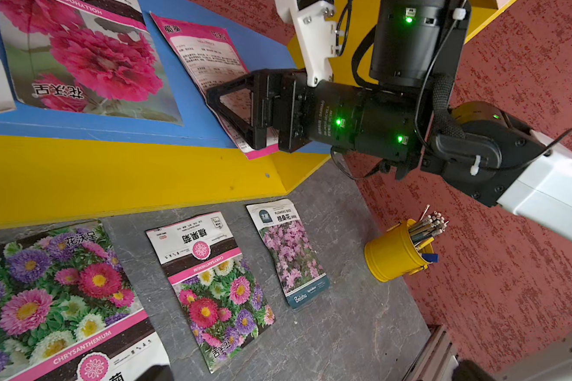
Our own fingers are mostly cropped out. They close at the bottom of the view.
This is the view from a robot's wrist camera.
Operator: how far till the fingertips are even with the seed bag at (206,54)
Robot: The seed bag at (206,54): 310 millimetres.
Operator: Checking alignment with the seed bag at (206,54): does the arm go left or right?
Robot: Confirmed: left.
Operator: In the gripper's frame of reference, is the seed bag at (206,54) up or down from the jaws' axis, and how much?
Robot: Shift 88 millimetres up.
